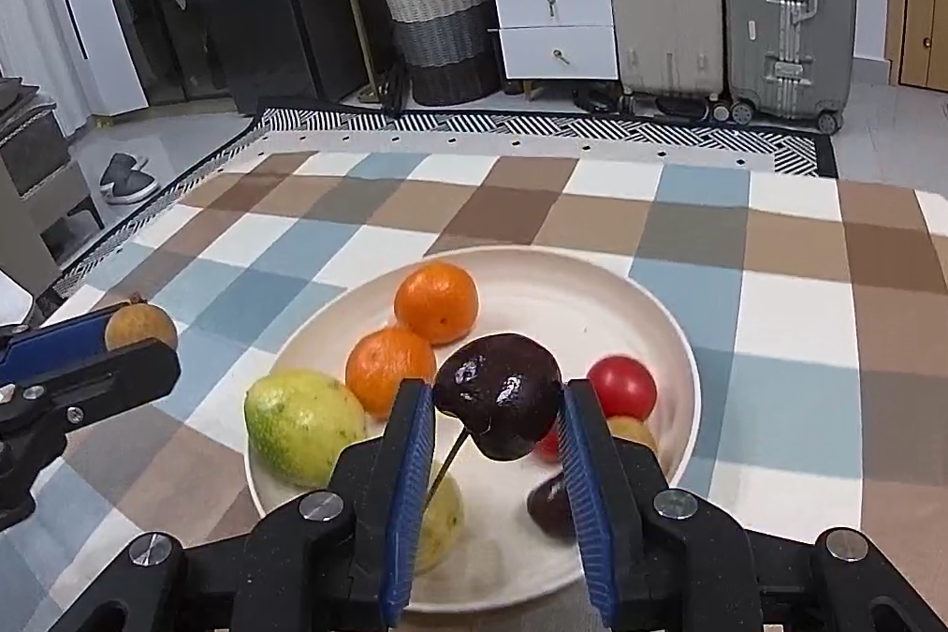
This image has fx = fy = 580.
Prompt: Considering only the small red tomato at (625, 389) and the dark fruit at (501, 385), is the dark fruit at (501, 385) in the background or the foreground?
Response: The foreground

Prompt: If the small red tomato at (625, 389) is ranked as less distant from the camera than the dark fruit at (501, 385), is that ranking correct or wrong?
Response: Wrong

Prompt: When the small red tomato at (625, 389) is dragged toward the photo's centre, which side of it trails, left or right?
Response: Right

